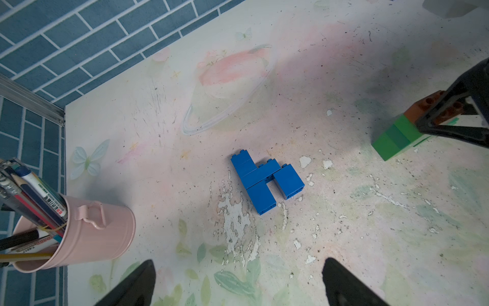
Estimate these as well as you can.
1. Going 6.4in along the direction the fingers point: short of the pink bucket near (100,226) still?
No
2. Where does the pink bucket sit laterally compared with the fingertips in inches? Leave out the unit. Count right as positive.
-8.0
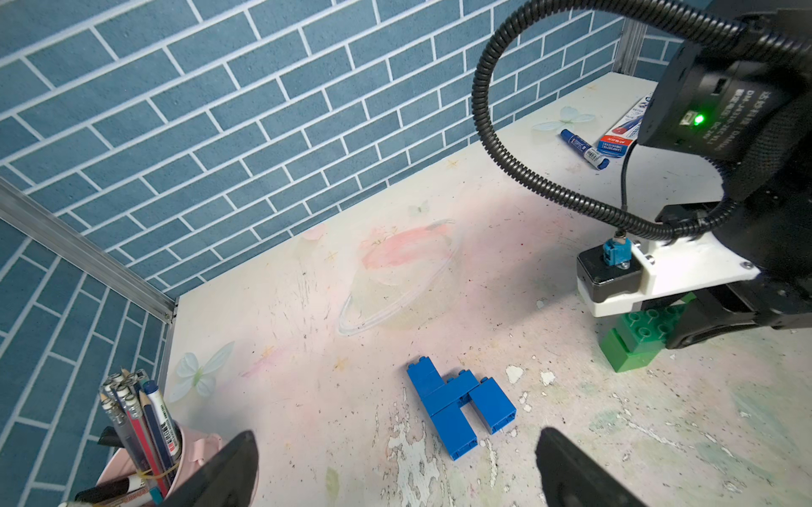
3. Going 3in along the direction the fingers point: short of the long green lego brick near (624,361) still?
Yes
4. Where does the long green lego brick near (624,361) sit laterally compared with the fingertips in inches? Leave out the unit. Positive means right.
9.1
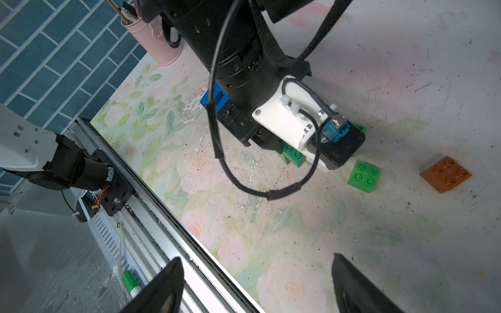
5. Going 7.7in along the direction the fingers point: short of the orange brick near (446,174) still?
No
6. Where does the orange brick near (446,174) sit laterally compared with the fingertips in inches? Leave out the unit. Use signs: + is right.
9.5
